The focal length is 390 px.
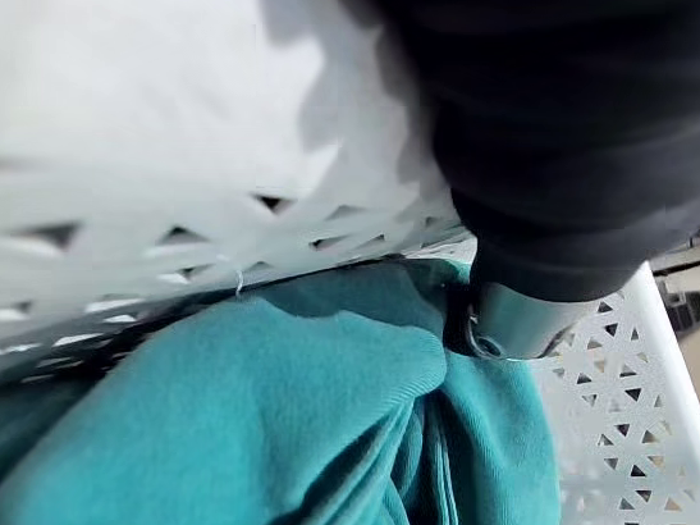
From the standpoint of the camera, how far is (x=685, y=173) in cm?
5.2

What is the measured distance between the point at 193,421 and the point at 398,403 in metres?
0.04

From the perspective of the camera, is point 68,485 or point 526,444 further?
point 526,444

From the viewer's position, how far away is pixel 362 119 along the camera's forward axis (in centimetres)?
5.4

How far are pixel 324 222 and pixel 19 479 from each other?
0.230 feet

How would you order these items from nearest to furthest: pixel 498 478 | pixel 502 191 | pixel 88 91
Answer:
1. pixel 88 91
2. pixel 502 191
3. pixel 498 478

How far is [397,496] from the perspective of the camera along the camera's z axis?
0.10 metres

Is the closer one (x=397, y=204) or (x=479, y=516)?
(x=397, y=204)

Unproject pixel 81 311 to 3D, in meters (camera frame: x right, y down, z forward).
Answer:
(-0.046, 0.008, 0.067)

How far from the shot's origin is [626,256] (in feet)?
0.22

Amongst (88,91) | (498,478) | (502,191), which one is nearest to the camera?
(88,91)

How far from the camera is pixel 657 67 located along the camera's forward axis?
0.126 ft

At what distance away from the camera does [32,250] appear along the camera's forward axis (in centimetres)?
4.4

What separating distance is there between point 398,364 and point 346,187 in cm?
4.3

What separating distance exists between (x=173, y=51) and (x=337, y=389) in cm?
6.4

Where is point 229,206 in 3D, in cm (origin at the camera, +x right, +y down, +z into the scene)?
(-1.5, -0.7, 4.9)

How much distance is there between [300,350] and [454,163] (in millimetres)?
48

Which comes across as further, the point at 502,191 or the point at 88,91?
the point at 502,191

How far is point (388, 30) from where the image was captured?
0.04 m

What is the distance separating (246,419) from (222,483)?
0.040 feet

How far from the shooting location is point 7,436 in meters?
0.08

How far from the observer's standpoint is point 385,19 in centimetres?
4.2

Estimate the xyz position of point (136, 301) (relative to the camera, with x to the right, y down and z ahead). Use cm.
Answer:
(-3.9, 0.7, 7.1)
